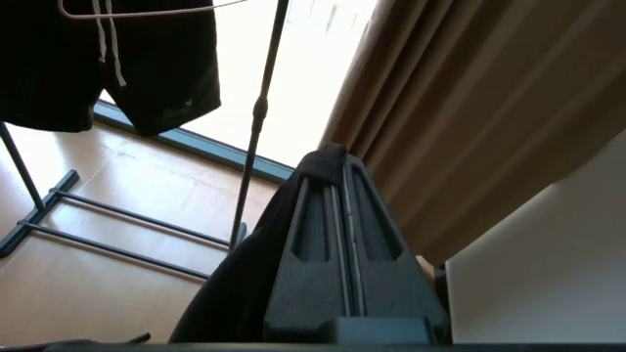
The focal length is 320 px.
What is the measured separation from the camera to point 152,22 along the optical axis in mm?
664

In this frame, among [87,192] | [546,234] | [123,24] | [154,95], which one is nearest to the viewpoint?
[123,24]

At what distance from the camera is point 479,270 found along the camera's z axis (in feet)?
4.168

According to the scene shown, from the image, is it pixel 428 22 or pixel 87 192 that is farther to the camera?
pixel 87 192

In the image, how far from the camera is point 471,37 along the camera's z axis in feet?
2.619

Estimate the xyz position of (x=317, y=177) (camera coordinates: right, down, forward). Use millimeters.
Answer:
(2, 1, 94)

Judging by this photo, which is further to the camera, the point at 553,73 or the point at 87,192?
the point at 87,192

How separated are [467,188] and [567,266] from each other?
1.220ft

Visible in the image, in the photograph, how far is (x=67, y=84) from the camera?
68.6 cm

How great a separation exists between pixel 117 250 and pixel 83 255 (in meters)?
0.111

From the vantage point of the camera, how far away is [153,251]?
4.032ft

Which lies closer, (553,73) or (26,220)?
(553,73)

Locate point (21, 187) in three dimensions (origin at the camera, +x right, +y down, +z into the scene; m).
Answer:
(-1.139, 0.049, 1.238)

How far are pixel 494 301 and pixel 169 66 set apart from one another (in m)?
1.296

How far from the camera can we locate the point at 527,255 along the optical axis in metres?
1.075

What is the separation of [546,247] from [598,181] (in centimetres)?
25.0

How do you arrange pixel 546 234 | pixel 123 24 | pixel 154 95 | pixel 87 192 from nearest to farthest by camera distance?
1. pixel 123 24
2. pixel 154 95
3. pixel 546 234
4. pixel 87 192

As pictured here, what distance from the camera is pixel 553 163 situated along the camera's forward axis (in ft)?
3.369

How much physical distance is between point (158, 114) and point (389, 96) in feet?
2.111

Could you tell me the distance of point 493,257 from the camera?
1.224 meters

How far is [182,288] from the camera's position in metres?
1.173

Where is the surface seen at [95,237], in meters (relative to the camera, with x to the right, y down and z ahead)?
(-0.820, 0.238, 1.202)

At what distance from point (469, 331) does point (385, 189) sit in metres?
0.642
